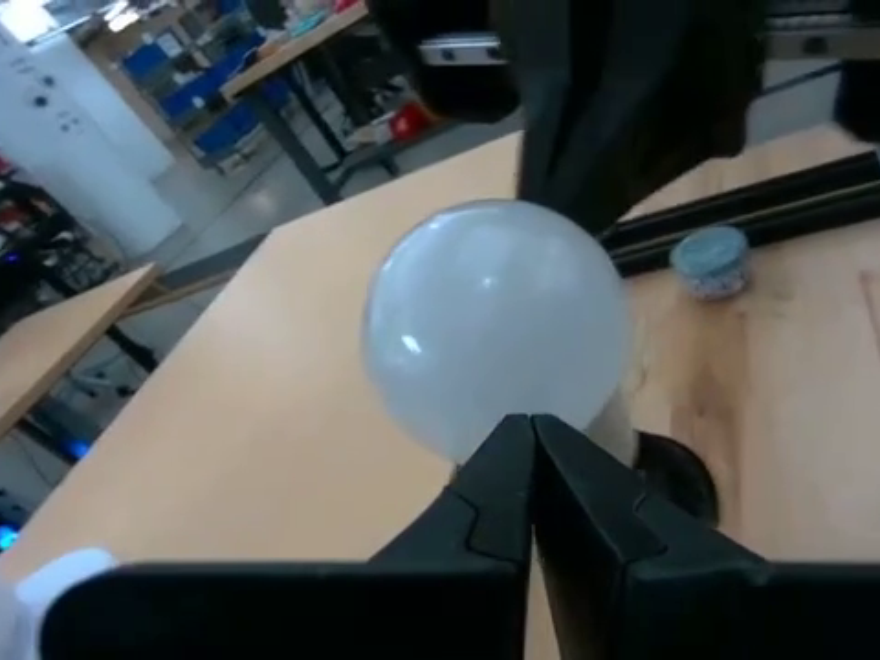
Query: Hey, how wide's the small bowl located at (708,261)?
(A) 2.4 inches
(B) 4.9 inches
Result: (A)
